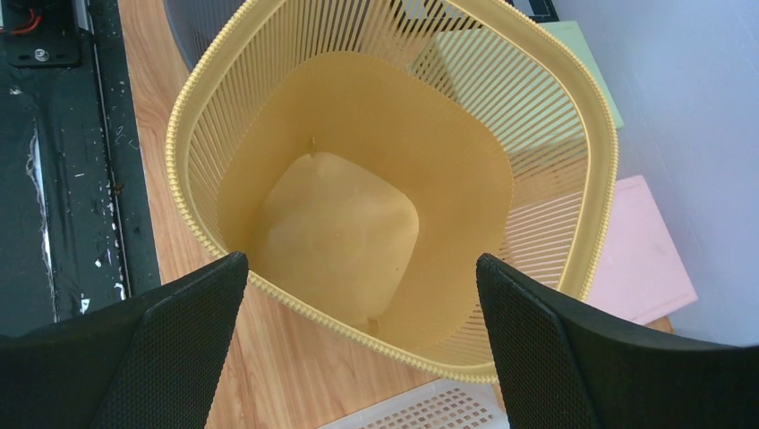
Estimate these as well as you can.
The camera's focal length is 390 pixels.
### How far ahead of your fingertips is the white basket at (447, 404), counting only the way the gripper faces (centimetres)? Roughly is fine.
About 4 centimetres, forward only.

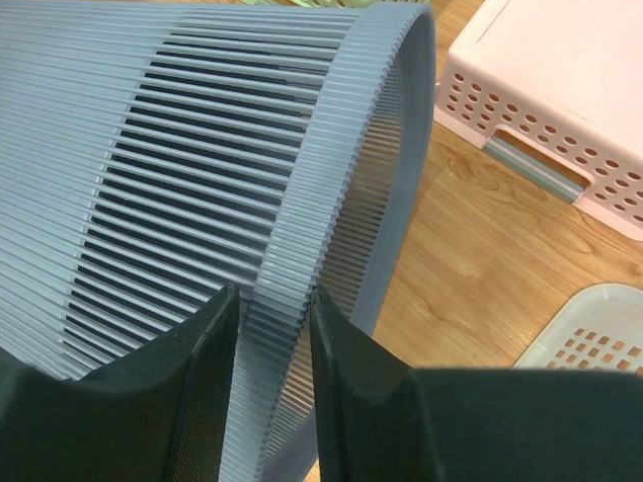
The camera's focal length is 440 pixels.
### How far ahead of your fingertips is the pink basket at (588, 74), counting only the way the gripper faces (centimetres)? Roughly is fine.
About 18 centimetres, forward only.

